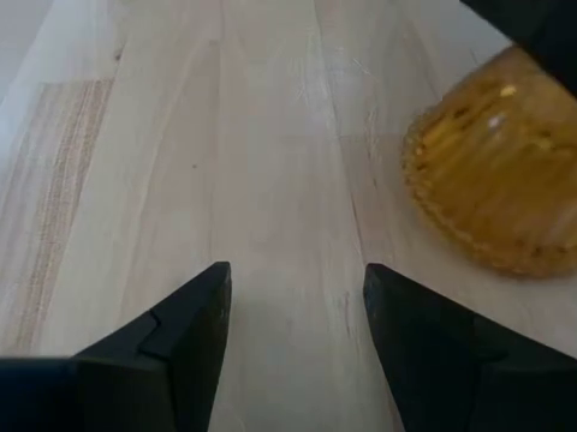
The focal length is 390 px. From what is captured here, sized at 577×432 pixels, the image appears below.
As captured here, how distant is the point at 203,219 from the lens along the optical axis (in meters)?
0.13

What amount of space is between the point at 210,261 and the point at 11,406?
0.09 m

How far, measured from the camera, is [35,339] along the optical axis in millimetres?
106

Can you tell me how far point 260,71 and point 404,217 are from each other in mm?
91

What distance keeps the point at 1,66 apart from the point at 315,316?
0.599 feet

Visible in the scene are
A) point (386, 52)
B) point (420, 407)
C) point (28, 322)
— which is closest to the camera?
point (420, 407)

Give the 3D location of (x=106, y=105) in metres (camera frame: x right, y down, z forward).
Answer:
(-0.076, -0.046, 0.159)

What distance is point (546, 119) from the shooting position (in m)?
0.10

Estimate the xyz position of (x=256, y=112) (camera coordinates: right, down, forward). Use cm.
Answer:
(-1.3, -4.2, 15.7)

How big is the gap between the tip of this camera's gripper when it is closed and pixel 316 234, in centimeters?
2.1

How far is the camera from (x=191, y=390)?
69 mm

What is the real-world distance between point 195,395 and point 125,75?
0.15 meters

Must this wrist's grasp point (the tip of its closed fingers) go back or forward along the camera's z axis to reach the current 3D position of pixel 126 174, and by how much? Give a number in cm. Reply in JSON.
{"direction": "forward", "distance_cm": 2.9}

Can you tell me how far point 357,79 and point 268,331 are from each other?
11.4 cm

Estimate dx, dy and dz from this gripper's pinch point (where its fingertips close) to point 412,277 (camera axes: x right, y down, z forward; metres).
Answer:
(0.032, 0.000, 0.009)

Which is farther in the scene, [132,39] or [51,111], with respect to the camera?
[132,39]

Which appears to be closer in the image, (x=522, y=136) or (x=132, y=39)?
(x=522, y=136)

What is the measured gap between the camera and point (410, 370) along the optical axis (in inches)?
3.25

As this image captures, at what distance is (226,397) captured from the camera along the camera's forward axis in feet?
0.32

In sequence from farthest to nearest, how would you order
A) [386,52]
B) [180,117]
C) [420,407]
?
1. [386,52]
2. [180,117]
3. [420,407]

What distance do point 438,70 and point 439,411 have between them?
0.475 feet

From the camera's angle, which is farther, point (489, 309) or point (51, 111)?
point (51, 111)

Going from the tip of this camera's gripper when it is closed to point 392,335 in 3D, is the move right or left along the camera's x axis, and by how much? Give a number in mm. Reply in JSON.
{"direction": "right", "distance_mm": 19}

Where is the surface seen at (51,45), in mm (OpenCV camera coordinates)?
(-116, -83, 183)

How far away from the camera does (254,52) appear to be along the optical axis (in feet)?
0.59

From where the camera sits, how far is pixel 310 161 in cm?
14.3

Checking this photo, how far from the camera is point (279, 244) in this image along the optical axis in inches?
4.86
